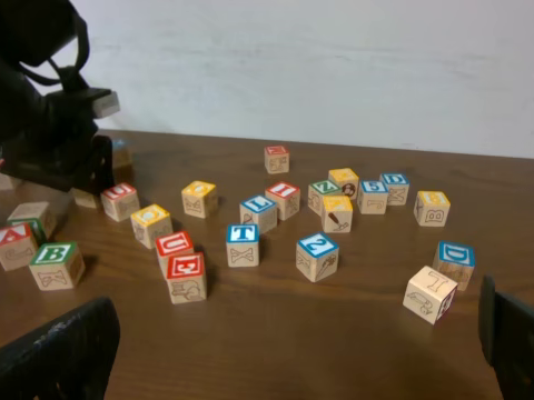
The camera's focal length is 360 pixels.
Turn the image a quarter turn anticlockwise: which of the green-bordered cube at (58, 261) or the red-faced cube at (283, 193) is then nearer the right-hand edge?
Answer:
The green-bordered cube.
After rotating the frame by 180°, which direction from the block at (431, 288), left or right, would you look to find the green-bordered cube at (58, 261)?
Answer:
Right.
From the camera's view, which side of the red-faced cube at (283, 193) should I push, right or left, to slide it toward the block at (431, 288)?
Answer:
Left.
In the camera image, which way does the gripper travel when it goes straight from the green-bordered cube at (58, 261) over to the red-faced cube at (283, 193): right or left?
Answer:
Right.
